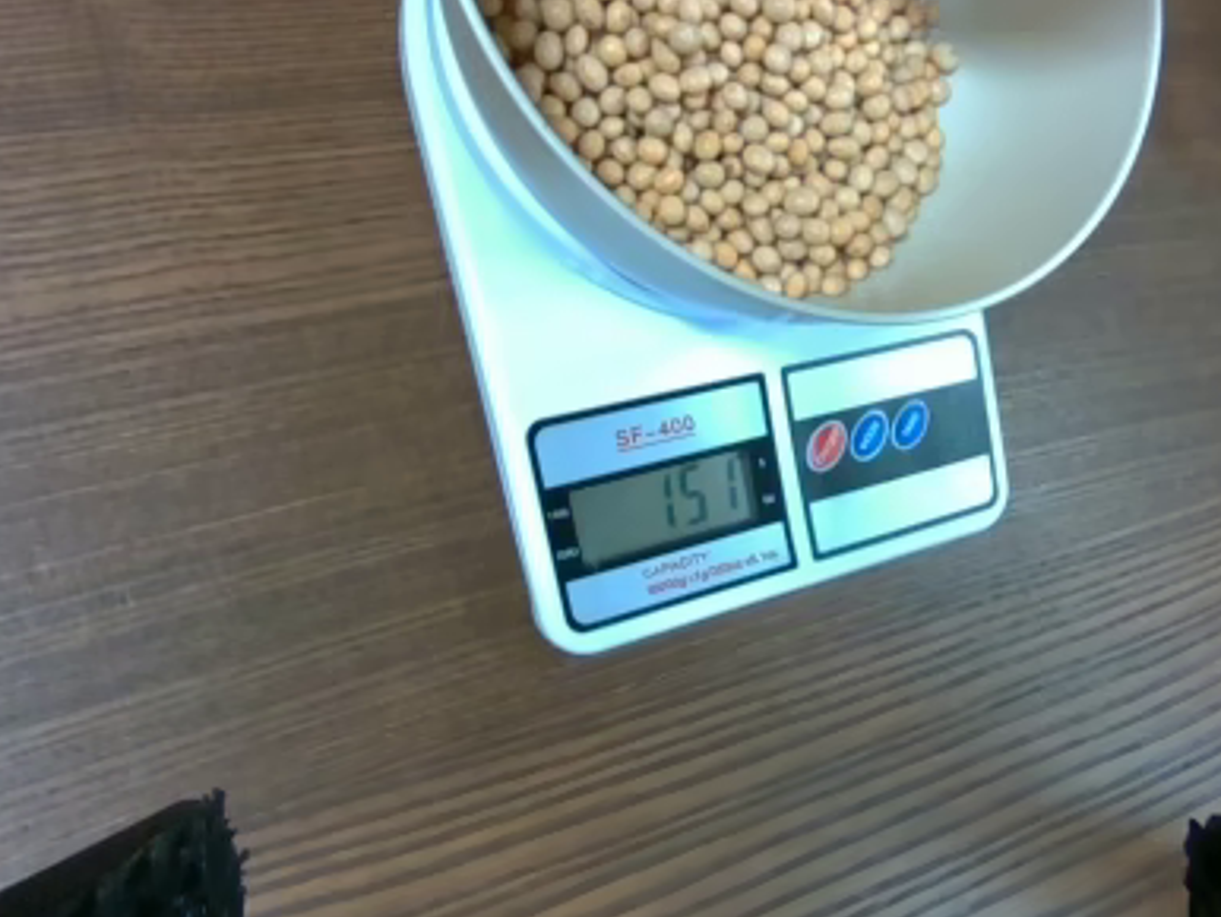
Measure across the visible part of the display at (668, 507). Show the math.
Physical span ≈ 4.8 cm
Opposite edges: (576, 532), (747, 486)
Apparent span = sqrt((747 - 576)^2 + (532 - 486)^2) = 177 px
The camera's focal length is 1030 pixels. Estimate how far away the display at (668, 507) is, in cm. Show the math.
Depth = focal length * physical span / apparent span = 1030 * 4.8 / 177 = 27.9 cm
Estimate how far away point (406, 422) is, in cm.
26.4
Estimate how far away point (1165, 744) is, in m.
0.361
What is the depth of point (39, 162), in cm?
23.4
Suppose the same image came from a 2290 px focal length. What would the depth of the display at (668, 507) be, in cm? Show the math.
Depth = focal length * physical span / apparent span = 2290 * 4.8 / 177 = 62.1 cm
